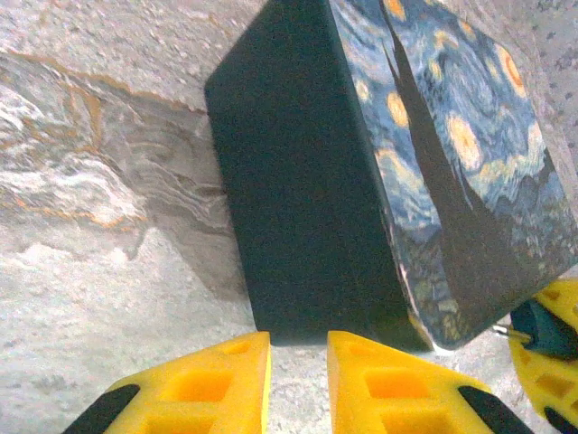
The padlock seen at (544,330) has a depth from the camera of 5.8 inches.
As the crow flies, the spot at (425,134) to the padlock seen at (544,330) is 4.0 inches.
The z-distance from the camera to the spot at (278,179) is 4.8 inches.
In terms of distance to the camera, between the spot at (425,134) and the spot at (438,396) the larger belongs to the spot at (425,134).
The spot at (73,295) and the spot at (3,311) sit about 0.7 inches from each other.
In camera coordinates, the spot at (132,270) has a depth of 4.9 inches.
